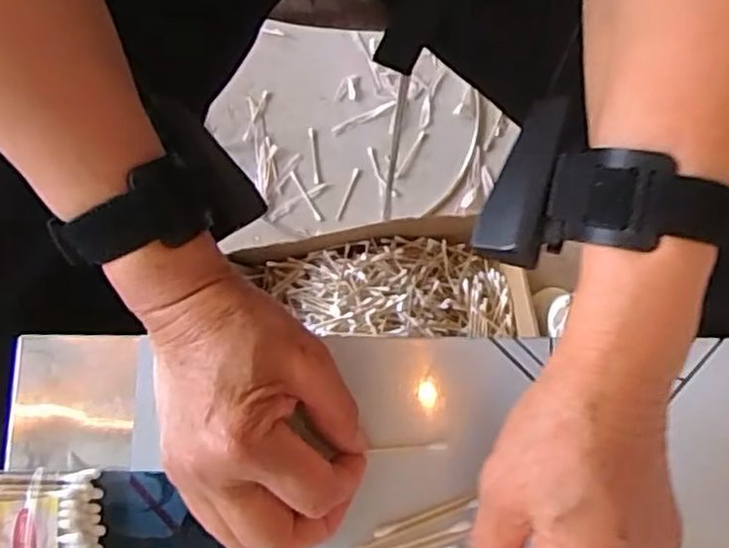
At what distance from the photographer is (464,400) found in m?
0.33

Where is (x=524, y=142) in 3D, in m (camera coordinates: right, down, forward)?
(0.068, -0.055, 0.286)

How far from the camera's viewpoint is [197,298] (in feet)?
0.94

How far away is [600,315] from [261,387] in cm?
13.3

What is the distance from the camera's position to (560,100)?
282 mm

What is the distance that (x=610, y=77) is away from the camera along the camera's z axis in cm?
25.3

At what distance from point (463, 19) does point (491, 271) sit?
44.9 centimetres

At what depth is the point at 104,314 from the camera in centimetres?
36.8

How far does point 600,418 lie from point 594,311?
39 mm

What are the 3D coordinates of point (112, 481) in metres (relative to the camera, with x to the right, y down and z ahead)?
(-0.117, 0.097, 0.314)

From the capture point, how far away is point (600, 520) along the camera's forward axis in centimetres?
23.1

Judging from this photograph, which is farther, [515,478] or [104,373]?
[104,373]

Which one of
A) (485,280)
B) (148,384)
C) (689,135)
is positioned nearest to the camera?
(689,135)

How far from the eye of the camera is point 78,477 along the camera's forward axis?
31.0 centimetres

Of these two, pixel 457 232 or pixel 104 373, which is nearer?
pixel 104 373

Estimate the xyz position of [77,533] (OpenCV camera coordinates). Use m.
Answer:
(-0.127, 0.116, 0.299)

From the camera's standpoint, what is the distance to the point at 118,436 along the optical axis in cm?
32.3

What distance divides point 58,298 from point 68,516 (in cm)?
11.4

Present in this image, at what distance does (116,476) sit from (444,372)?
6.44 inches

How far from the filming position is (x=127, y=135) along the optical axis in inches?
10.68

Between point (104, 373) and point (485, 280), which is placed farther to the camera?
point (485, 280)

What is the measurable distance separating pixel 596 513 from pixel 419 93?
27.45 inches

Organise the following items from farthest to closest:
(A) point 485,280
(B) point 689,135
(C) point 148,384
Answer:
(A) point 485,280 > (C) point 148,384 > (B) point 689,135
